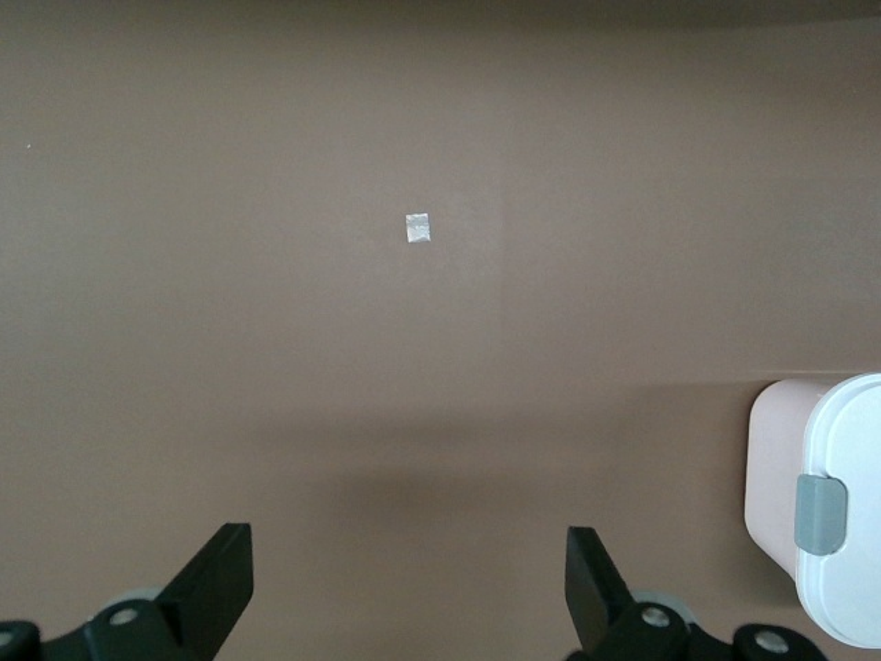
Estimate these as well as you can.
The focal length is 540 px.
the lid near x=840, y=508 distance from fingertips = 447 millimeters
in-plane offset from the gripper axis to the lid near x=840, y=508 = 340 millimeters right, then 106 millimeters down
